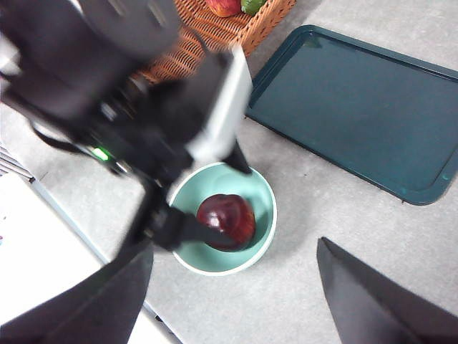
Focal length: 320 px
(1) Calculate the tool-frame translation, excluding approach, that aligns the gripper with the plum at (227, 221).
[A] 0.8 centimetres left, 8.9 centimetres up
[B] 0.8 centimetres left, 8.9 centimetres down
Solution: B
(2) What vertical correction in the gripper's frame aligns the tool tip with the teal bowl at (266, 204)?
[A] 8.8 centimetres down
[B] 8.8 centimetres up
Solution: A
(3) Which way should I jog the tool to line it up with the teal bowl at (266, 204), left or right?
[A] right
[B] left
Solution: A
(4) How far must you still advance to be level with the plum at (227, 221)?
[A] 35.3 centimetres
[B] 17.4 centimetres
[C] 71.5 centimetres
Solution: B
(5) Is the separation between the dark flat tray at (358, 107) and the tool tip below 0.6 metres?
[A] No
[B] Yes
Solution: B
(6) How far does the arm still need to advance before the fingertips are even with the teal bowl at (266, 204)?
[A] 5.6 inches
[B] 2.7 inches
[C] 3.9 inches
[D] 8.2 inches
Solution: D
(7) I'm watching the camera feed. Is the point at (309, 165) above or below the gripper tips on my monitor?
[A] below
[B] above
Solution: B
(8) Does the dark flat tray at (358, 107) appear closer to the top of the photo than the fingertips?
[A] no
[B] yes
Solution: B
